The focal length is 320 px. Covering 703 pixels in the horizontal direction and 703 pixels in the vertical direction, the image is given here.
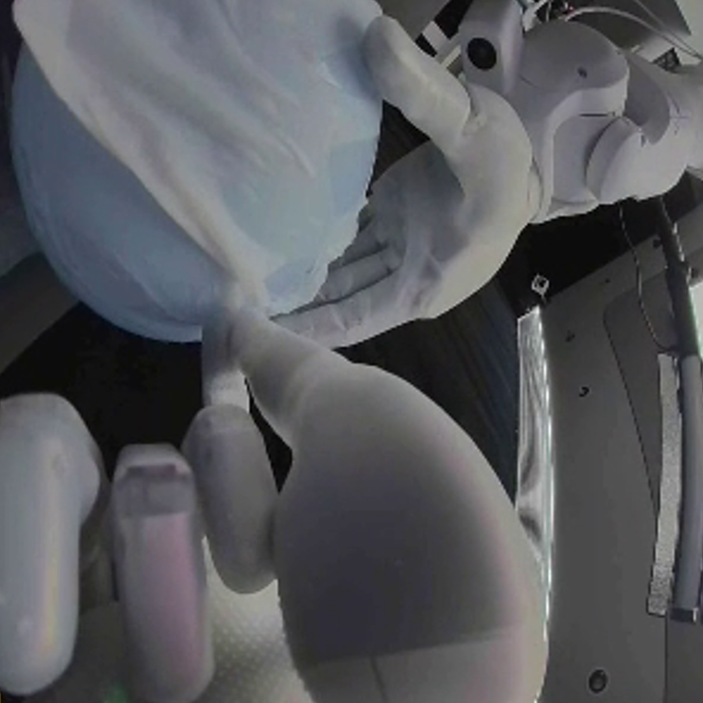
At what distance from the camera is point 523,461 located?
1748 mm

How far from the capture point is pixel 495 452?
157.9 cm

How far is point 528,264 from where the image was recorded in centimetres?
247.4

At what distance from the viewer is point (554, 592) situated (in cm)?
112.9

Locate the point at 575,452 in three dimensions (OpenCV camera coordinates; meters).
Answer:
(1.263, 0.388, 1.537)

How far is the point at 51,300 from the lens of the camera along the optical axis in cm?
20.8

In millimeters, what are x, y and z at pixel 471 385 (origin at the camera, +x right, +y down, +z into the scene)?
(602, 123, 1565)

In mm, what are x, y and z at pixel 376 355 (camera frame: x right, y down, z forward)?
(84, 9, 1082)

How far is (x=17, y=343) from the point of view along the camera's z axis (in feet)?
0.614

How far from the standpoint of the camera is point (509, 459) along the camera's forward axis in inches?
67.30

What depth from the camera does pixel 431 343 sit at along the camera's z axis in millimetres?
1384

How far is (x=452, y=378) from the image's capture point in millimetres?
1435
